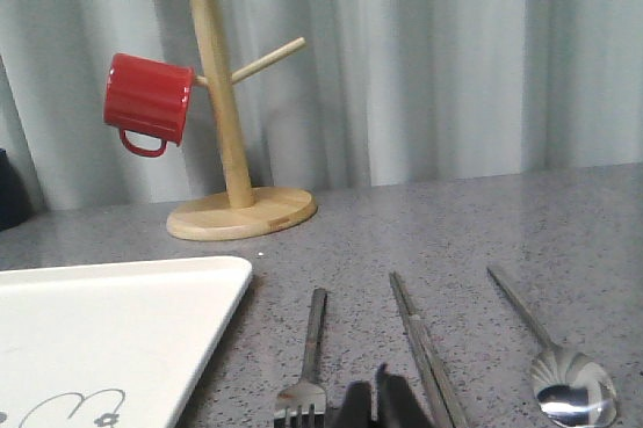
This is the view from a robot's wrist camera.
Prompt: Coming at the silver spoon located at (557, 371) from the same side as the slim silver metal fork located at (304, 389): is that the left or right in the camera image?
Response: left

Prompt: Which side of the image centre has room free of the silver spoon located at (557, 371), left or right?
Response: left

